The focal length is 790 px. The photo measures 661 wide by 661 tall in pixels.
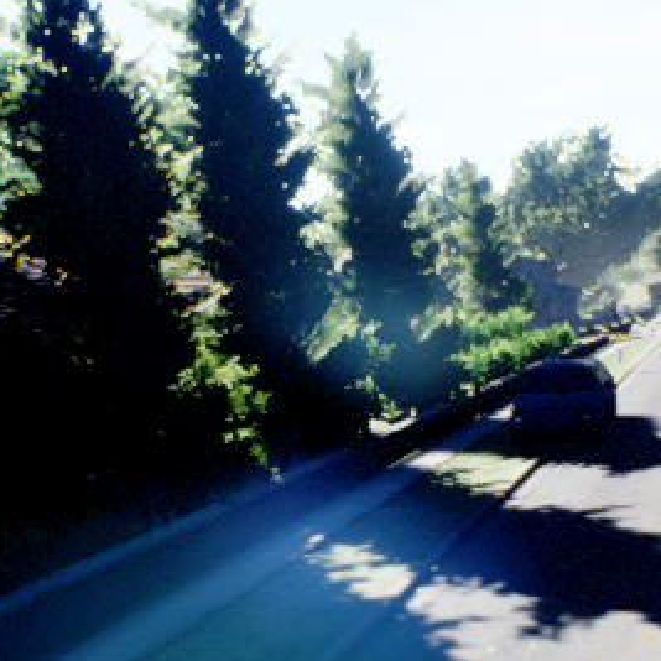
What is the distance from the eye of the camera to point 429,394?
850 inches

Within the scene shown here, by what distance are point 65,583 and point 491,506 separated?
6.24m

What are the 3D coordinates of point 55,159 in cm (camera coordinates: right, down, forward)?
(-405, -244, 1241)

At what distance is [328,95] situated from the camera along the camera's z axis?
22.5m

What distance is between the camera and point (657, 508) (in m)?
10.3

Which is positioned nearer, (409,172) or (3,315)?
(3,315)

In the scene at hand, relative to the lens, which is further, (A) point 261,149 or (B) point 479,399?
(B) point 479,399

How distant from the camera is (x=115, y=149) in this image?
12.6 metres

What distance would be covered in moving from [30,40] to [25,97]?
128 centimetres

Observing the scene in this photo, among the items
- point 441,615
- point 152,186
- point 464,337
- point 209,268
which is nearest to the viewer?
point 441,615

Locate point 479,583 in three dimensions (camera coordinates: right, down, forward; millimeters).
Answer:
(1681, 2861, 8534)

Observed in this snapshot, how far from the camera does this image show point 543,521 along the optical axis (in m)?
10.7

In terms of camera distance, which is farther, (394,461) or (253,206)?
(394,461)

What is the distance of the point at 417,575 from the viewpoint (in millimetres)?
8846

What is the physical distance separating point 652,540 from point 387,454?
8.59 metres

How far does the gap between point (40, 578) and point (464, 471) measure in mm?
8448

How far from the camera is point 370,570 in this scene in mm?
9354

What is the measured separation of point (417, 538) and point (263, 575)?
214 cm

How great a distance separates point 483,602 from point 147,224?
789cm

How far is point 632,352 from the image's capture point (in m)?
39.4

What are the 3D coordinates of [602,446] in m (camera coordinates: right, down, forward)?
(5.52, 2.41, 15.58)

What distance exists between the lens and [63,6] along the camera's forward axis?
501 inches

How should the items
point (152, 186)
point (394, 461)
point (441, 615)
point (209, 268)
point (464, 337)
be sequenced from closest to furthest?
point (441, 615), point (152, 186), point (209, 268), point (394, 461), point (464, 337)
